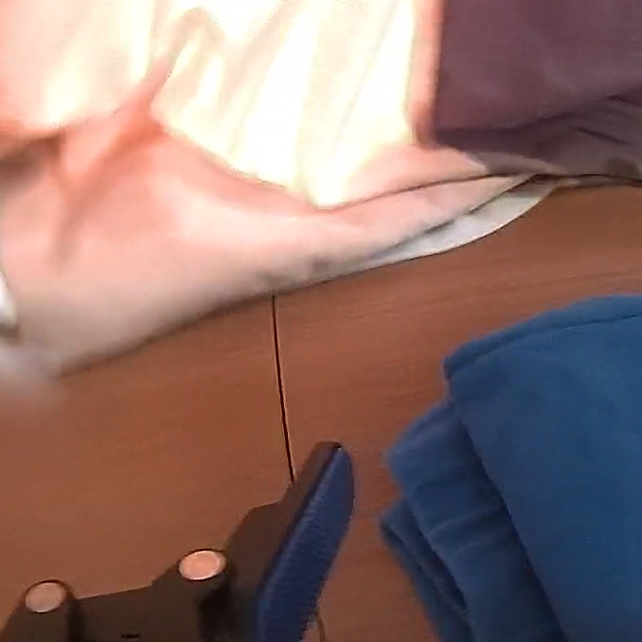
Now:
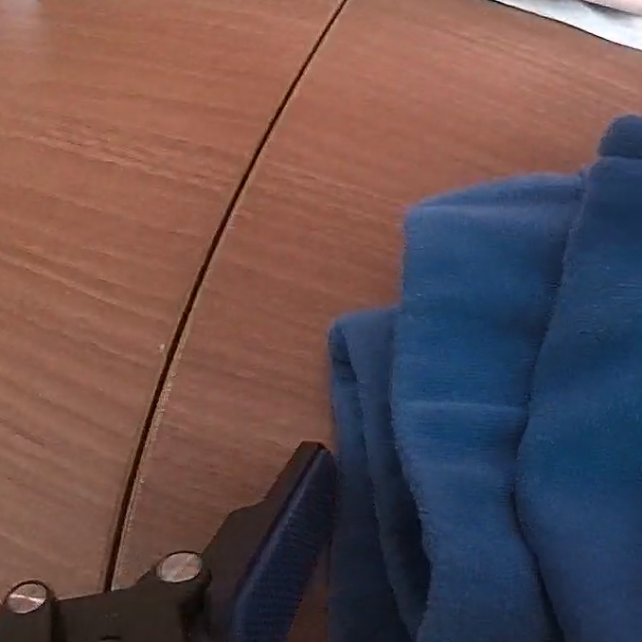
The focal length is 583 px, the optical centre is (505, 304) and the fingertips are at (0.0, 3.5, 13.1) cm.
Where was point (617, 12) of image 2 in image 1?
[441, 226]
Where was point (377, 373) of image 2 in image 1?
[404, 534]
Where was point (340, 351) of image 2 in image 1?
[386, 530]
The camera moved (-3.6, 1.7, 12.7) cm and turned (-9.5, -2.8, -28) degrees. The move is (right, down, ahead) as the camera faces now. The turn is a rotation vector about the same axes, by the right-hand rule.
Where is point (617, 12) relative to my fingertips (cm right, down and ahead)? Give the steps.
Same point in image 1: (441, 226)
Lens distortion: too large to triangulate
Estimated depth ≈ 25.6 cm
Right of the camera ≈ 5.5 cm
Down from the camera ≈ -14.3 cm
Offset = (right, down, depth) − fingertips = (5.5, -14.3, 25.6) − (0.0, 3.5, 13.1) = (5.5, -17.8, 12.5) cm
Between the fingers? no
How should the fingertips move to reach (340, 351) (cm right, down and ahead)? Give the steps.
Same point in image 1: (386, 530)
Lens distortion: too large to triangulate
Estimated depth ≈ 14.0 cm
Right of the camera ≈ -4.1 cm
Down from the camera ≈ 1.2 cm
Offset = (right, down, depth) − fingertips = (-4.1, 1.2, 14.0) − (0.0, 3.5, 13.1) = (-4.1, -2.3, 0.9) cm
Between the fingers? no
